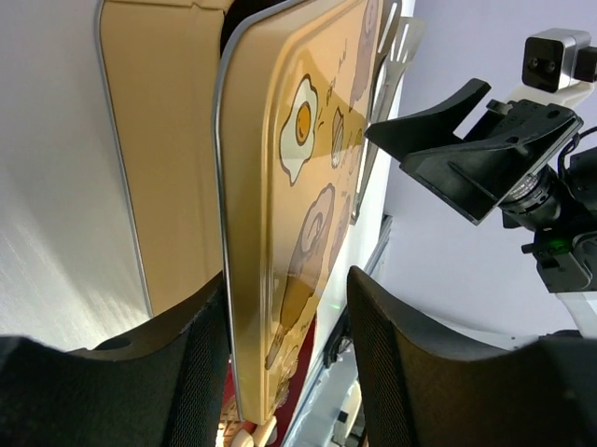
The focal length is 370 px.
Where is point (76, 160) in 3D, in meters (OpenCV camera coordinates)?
(-0.088, -0.026, 0.144)

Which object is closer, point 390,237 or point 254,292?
point 254,292

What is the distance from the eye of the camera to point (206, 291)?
0.110m

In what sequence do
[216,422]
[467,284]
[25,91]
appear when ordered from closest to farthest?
[216,422] < [25,91] < [467,284]

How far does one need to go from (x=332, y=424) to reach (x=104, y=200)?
3.029 feet

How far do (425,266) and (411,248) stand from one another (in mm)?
61

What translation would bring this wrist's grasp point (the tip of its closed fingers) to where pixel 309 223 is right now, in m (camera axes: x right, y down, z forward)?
(0.007, -0.019, 0.005)

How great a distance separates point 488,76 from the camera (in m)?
0.651

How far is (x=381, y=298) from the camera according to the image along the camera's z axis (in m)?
0.103

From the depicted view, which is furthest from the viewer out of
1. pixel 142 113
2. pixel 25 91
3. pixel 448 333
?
pixel 142 113

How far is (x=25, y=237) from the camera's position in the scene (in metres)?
0.134

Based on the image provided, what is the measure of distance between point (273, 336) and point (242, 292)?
3.5 centimetres

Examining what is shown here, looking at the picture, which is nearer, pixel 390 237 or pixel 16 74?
pixel 16 74

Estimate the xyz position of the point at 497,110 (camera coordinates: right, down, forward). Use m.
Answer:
(0.174, -0.101, 0.318)

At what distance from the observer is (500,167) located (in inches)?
10.54

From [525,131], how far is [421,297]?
814mm

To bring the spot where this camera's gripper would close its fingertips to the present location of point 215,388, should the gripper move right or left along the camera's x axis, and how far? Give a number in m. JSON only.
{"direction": "left", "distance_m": 0.020}

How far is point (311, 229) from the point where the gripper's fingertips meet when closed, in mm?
21

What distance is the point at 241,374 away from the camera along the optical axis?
14.3 centimetres

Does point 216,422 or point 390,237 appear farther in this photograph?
point 390,237

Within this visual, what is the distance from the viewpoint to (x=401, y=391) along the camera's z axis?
0.066 meters

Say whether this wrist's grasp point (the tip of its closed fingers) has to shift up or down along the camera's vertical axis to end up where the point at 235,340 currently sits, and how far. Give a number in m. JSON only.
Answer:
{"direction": "down", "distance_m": 0.023}

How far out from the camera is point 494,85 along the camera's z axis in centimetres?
65.4

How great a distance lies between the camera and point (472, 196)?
277 millimetres

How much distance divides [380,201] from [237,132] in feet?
2.189

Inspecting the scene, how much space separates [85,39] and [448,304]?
994 mm

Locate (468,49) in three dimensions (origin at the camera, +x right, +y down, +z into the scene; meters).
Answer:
(0.299, -0.311, 0.640)
